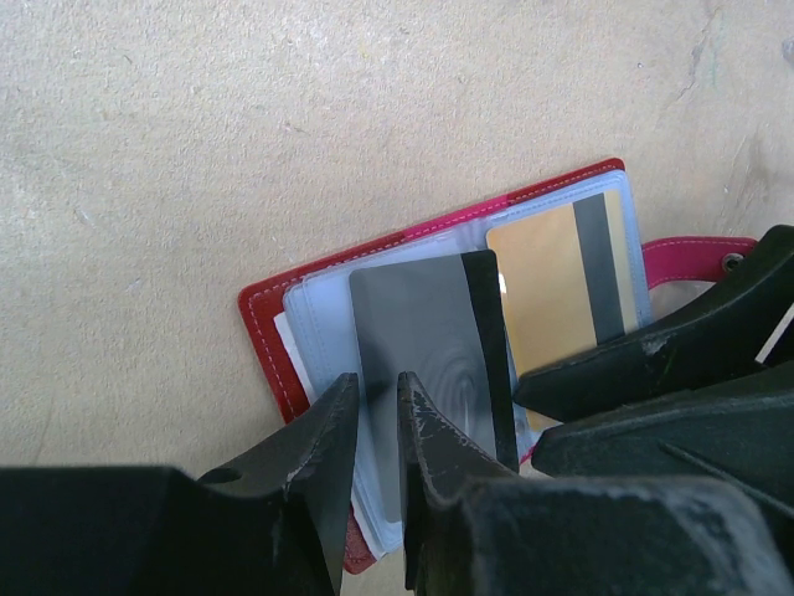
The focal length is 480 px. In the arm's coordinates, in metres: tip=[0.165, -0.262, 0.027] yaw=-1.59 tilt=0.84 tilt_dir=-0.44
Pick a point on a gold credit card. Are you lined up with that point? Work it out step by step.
Gold credit card: at (563, 255)
Going straight down, the gripper lands at: (369, 379)
Gap right in the picture ≈ 0.077 m
Gap up in the picture ≈ 0.039 m
Picture right, in the arm's axes = (cos(yaw), sin(yaw)) = (cos(-1.59), sin(-1.59)) = (-0.019, -1.000)
Picture up, in the arm's axes = (-sin(yaw), cos(yaw)) = (1.000, -0.019)
Move = gap right × picture right + gap up × picture up = 0.077 × (-0.019, -1.000) + 0.039 × (1.000, -0.019) = (0.038, -0.078) m
Goal = tip + move = (0.165, -0.262) + (0.038, -0.078) = (0.203, -0.340) m
Length of the move = √(0.038² + (-0.078)²) = 0.087 m
Lined up (within 0.02 m)? 0.087 ≥ 0.02, so no
